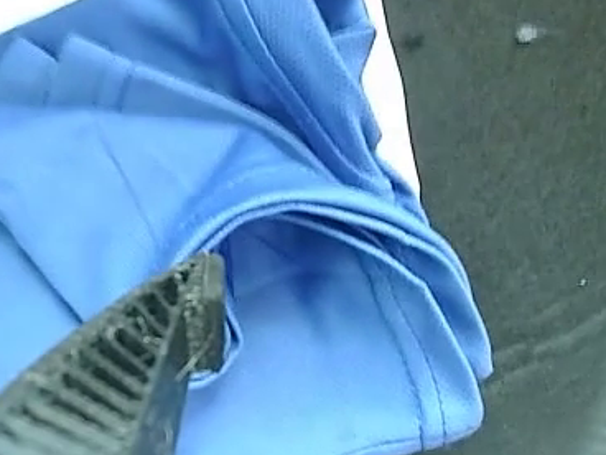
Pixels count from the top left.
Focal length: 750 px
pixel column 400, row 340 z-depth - 20.7 centimeters
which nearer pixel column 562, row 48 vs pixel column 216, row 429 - pixel column 216, row 429
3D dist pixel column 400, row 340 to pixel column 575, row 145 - 10.9 centimeters
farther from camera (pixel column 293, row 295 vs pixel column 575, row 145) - pixel column 575, row 145
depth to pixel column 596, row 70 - 27.1 centimeters
